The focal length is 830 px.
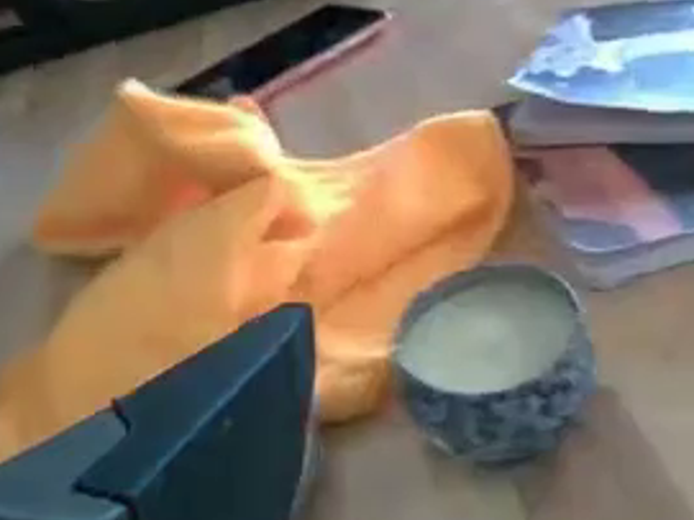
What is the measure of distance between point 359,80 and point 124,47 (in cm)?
25.5

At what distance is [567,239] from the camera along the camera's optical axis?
0.314m

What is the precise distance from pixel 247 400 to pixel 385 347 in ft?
0.702

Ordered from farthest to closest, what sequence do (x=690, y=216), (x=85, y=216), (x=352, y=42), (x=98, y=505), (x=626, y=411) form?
(x=352, y=42), (x=85, y=216), (x=690, y=216), (x=626, y=411), (x=98, y=505)

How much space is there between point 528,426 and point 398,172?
152 mm

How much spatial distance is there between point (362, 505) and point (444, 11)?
40.2 centimetres

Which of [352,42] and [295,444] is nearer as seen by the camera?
[295,444]

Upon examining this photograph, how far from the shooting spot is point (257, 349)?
0.092 metres

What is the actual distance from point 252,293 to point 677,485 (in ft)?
0.544

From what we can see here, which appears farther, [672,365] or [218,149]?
[218,149]

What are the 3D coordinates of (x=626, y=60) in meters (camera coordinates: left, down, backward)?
(-0.140, -0.100, -0.396)

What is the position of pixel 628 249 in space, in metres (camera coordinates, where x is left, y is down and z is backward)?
(-0.105, -0.004, -0.299)

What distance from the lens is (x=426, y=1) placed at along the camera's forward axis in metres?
0.595

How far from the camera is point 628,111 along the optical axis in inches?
13.90

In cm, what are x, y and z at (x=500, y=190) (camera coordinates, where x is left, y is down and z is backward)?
(-6.5, -2.9, -34.2)

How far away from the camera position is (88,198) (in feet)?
1.279

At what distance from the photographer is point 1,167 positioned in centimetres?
54.7

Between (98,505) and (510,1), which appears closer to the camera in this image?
(98,505)

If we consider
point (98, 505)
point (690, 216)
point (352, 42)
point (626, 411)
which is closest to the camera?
point (98, 505)

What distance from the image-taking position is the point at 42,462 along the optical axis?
0.071m

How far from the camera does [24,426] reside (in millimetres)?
306

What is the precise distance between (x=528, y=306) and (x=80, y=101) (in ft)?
1.457

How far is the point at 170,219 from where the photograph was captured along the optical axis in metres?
0.340
